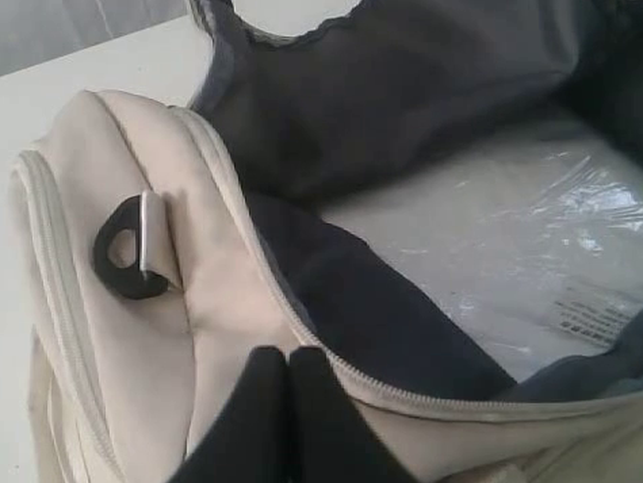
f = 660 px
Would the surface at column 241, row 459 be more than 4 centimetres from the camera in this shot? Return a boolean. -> true
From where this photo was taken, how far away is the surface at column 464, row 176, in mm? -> approx. 457 millimetres
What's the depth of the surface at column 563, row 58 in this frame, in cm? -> approx. 42.3 centimetres
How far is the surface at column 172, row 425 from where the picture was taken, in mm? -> approx. 216 millimetres
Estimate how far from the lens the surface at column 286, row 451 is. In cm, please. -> approx. 9.3 centimetres
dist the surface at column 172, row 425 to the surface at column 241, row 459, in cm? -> approx. 14.5 centimetres
